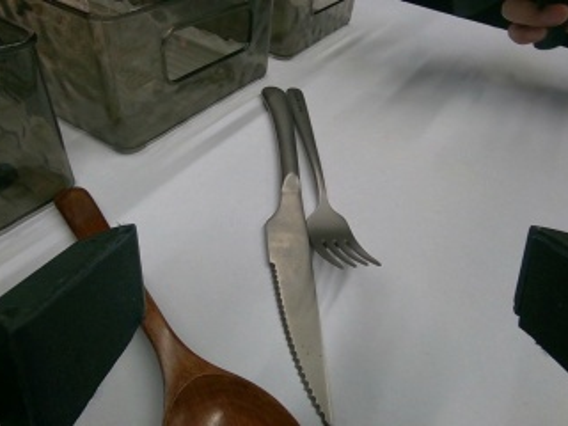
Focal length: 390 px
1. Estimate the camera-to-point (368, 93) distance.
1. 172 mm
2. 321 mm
2
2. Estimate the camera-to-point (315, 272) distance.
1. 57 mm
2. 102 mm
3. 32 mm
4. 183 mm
4
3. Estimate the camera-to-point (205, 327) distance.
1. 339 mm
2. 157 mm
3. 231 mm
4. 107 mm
2
